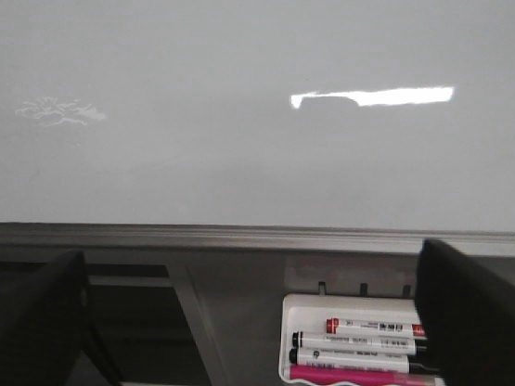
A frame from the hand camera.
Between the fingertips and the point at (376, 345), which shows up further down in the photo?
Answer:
In the photo, the point at (376, 345) appears further down.
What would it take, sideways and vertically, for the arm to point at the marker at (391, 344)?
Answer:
12.8 cm right and 24.3 cm down should do it.
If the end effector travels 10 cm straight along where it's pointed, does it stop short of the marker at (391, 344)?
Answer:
yes
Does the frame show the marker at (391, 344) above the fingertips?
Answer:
No.
